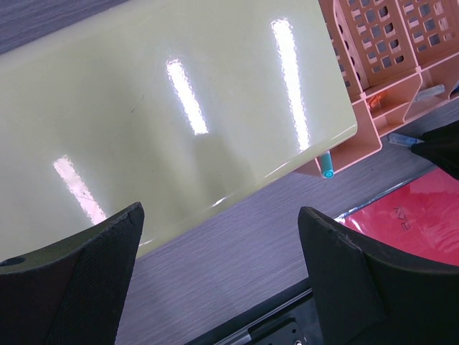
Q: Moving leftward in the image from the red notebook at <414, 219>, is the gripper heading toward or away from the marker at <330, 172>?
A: toward
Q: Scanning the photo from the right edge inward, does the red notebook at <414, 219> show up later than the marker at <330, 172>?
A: no
